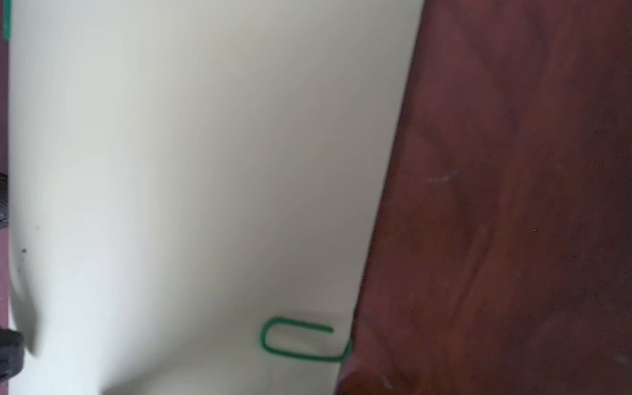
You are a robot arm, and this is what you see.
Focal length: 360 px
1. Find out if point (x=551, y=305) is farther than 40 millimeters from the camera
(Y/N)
Y.
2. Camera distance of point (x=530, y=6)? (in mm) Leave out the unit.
80
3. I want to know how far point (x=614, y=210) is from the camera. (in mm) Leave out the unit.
82
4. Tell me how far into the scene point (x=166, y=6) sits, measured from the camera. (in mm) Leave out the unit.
68
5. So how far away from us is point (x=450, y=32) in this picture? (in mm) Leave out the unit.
82
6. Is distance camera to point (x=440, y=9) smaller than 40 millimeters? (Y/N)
N.
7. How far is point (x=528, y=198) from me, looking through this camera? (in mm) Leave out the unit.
84
